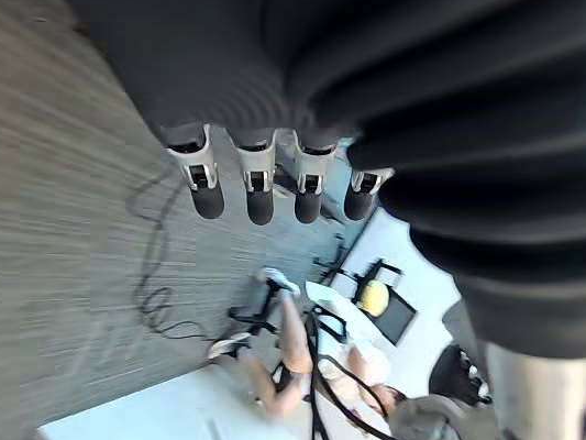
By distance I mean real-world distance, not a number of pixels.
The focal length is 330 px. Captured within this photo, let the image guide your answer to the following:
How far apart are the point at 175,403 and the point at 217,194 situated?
1.81 metres

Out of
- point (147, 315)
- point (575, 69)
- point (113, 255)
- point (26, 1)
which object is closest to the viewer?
point (575, 69)

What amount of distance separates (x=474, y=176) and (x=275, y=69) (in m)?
0.04

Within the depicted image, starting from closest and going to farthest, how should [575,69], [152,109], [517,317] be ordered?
[575,69], [517,317], [152,109]

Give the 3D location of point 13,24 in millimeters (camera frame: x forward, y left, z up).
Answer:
(646, 512, 358)

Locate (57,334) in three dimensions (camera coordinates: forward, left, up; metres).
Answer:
(1.151, 0.777, -0.382)

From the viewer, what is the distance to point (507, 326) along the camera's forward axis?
0.07m

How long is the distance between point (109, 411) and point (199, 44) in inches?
71.15

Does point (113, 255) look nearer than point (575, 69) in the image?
No

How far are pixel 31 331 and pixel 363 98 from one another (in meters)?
1.33

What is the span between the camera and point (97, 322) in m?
1.27

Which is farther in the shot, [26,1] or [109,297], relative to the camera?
[109,297]

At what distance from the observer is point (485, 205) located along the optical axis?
0.195 ft

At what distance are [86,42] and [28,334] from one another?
0.87 metres

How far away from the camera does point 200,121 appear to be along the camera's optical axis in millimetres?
93

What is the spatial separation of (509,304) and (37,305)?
1.26 metres

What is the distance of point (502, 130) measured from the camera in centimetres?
5.0

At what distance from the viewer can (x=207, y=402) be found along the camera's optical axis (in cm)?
175.2

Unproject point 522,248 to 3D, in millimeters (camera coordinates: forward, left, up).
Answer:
(60, -43, -5)

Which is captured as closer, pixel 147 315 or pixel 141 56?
pixel 141 56

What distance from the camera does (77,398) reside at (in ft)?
4.70

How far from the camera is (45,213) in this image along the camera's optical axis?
0.90 m

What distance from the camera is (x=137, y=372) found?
1702 millimetres
